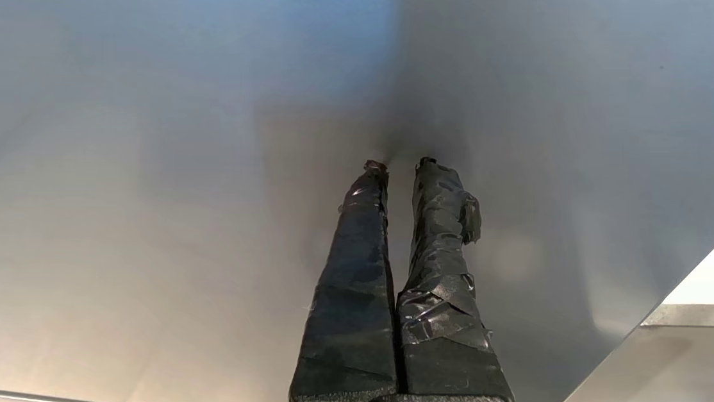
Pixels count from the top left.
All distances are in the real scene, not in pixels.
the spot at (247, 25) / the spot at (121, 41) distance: 36 mm
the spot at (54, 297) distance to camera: 208 mm
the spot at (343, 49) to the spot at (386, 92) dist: 16 mm
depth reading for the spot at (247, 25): 106 mm
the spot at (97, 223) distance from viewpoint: 162 mm
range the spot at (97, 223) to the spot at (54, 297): 81 mm
